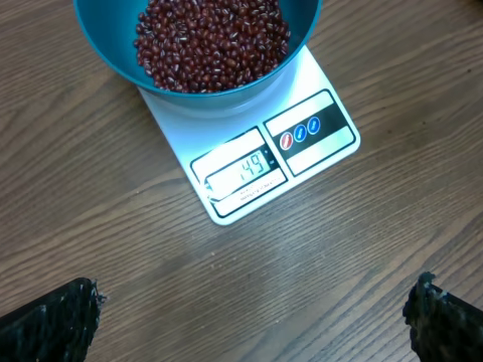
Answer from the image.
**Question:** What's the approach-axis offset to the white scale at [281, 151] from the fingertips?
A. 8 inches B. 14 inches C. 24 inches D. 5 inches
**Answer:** A.

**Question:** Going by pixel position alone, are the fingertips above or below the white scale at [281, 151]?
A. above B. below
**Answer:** B.

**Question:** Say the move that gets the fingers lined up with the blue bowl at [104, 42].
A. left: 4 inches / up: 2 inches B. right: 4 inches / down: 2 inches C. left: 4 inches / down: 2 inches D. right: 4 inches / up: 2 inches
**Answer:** A.

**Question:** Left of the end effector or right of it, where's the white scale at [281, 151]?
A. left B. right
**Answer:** B.

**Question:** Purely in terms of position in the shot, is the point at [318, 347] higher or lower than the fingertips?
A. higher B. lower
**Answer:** B.

